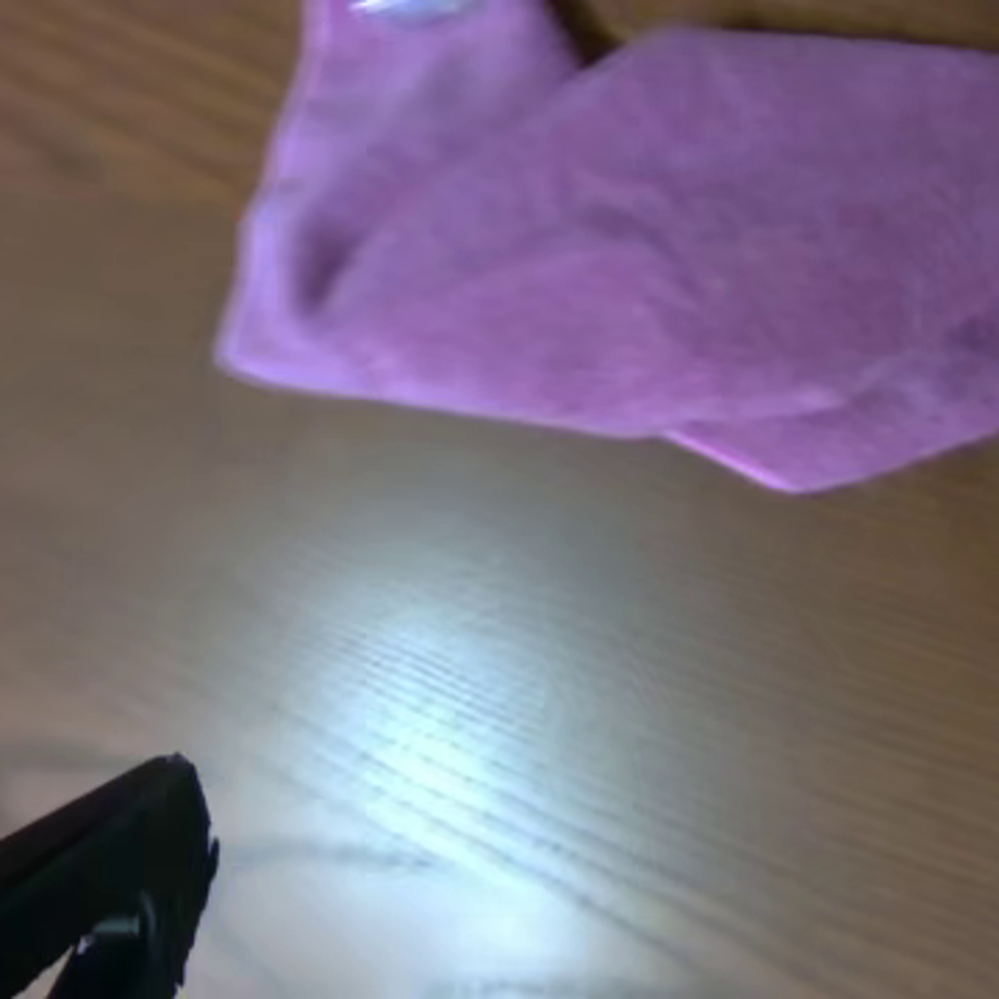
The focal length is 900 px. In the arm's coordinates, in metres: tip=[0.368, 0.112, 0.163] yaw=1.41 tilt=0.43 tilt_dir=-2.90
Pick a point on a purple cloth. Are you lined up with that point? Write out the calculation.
Purple cloth: at (789, 251)
Spot straight below the gripper: (734, 595)
Offset right in the image ≈ 0.016 m
Offset up in the image ≈ 0.100 m
Image right, in the arm's axes = (cos(yaw), sin(yaw)) = (cos(1.41), sin(1.41)) = (0.160, 0.987)
Image up, in the arm's axes = (-sin(yaw), cos(yaw)) = (-0.987, 0.160)
Move = offset right × image right + offset up × image up = 0.016 × (0.160, 0.987) + 0.100 × (-0.987, 0.160) = (-0.096, 0.032) m
New position = tip + move = (0.368, 0.112) + (-0.096, 0.032) = (0.272, 0.144) m
Length of the move = √((-0.096)² + 0.032²) = 0.101 m
Lined up (within 0.02 m)? 0.101 ≥ 0.02, so no
